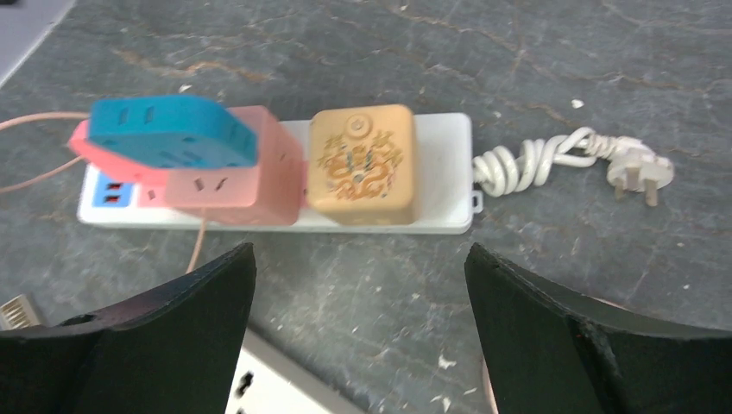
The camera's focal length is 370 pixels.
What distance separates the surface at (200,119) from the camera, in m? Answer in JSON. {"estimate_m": 0.153}
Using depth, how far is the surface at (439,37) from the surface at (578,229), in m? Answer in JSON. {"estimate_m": 0.179}
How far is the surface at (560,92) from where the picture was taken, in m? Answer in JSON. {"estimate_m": 0.269}
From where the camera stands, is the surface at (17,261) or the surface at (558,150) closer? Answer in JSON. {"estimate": "surface at (558,150)"}
